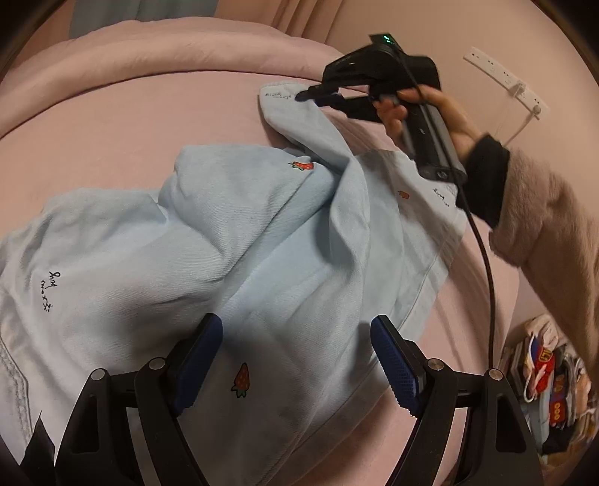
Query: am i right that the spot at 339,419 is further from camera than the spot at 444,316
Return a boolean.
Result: False
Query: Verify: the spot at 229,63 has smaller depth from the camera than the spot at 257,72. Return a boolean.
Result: True
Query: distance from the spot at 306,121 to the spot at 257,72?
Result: I get 27.0 cm.
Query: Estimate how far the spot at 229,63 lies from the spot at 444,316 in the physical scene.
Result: Looks like 47.9 cm.
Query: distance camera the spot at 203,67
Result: 27.8 cm, roughly.
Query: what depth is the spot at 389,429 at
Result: The depth is 10.6 cm.
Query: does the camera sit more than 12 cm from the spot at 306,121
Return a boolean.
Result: True
